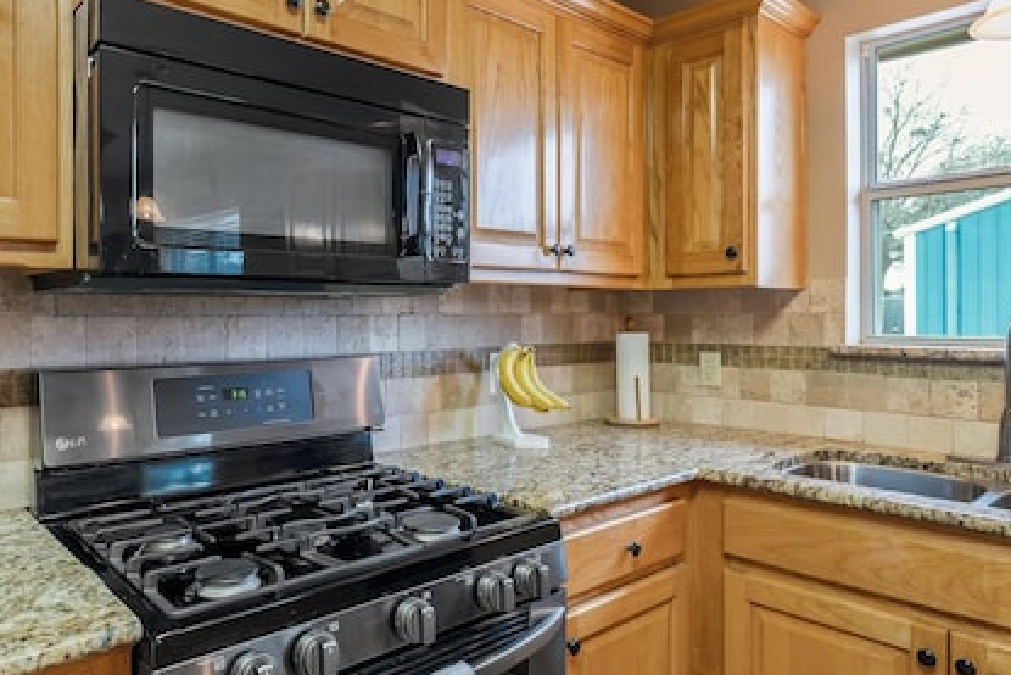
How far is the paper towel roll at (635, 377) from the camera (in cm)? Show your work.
Opposite edges: (632, 331), (633, 423)
True size ≈ 30.3 cm
Apparent size = √((633 − 632)² + (423 − 331)²) = 92 px
Focal length ≈ 760 px
Depth = focal length × true size ÷ apparent size = 760 × 30.3 ÷ 92 = 250.3 cm
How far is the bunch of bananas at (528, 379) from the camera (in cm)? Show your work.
Opposite edges: (506, 345), (550, 412)
True size ≈ 21.9 cm
Apparent size = √((550 − 506)² + (412 − 345)²) = 80 px
Depth = focal length × true size ÷ apparent size = 760 × 21.9 ÷ 80 = 208.1 cm
